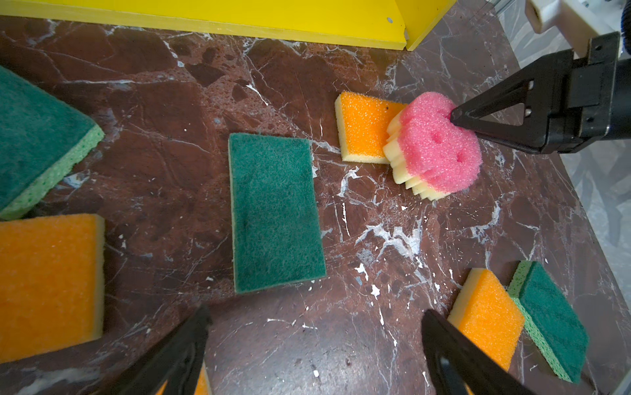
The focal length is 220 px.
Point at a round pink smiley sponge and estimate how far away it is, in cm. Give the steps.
Location: (437, 150)
Edge pixels: (401, 110), (458, 191)
Size in the image = sqrt((458 - 401)**2 + (191 - 110)**2) = 99 px
Physical size ~ 9.7 cm
Distance = focal length * physical size / size in the image = 220 * 9.7 / 99 = 21.6 cm
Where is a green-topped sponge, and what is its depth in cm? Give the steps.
Location: (276, 211)
Edge pixels: (271, 136), (280, 284)
Size in the image = sqrt((280 - 271)**2 + (284 - 136)**2) = 148 px
Physical size ~ 11.4 cm
Distance = focal length * physical size / size in the image = 220 * 11.4 / 148 = 16.9 cm
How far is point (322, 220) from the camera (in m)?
0.21
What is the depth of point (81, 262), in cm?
13.0
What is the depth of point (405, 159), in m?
0.22
